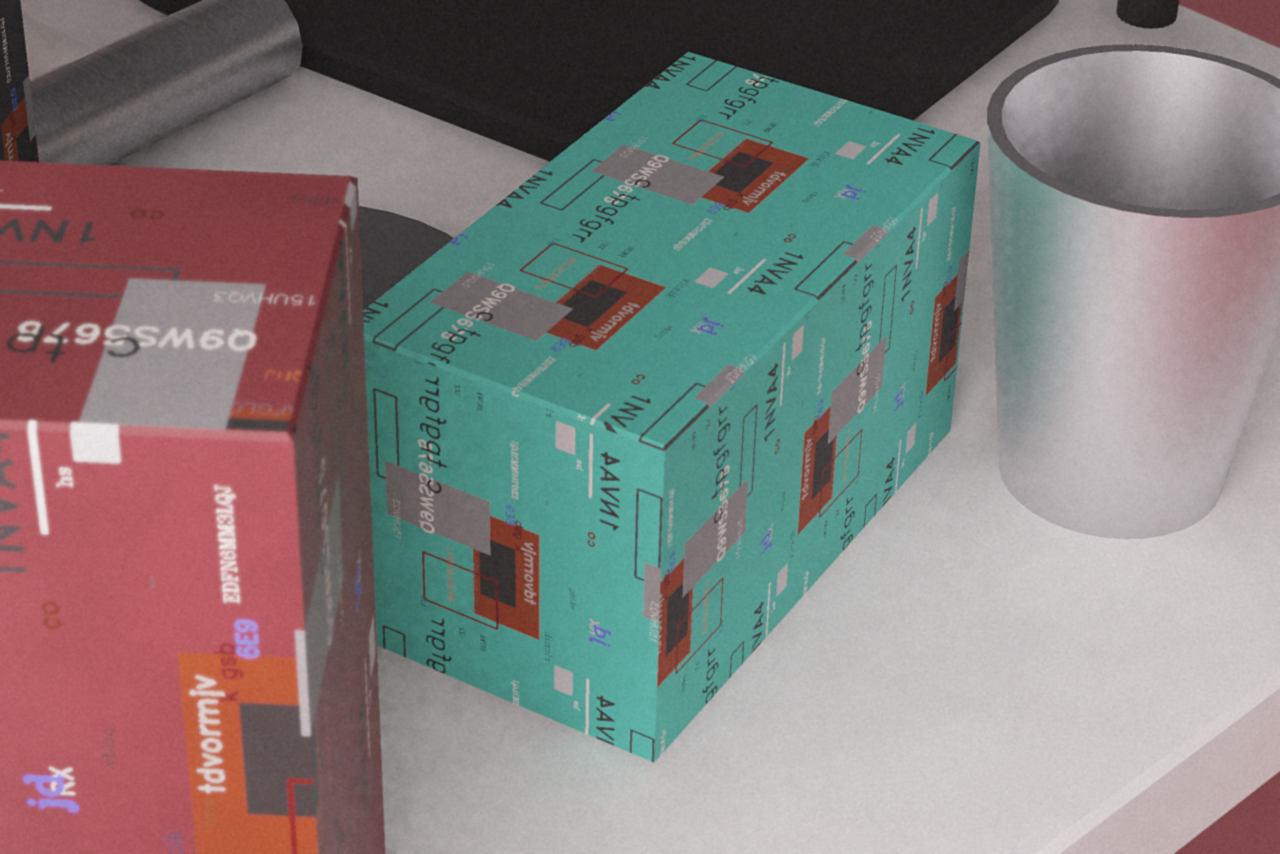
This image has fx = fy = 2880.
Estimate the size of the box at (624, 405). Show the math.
True span ≈ 14.9 cm
Edges: (402, 655), (886, 113)
Span in pixels = √((886 - 402)² + (655 - 113)²) = 727 px
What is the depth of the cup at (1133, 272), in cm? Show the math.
True span ≈ 10.2 cm
Edges: (1133, 44), (1133, 538)
Span in pixels = 538 - 44 = 494 px
Depth = focal length · true span / span in pixels = 2880 · 10.2 / 494 = 59.5 cm
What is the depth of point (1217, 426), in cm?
58.5
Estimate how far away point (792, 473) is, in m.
0.55
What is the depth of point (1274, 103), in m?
0.59
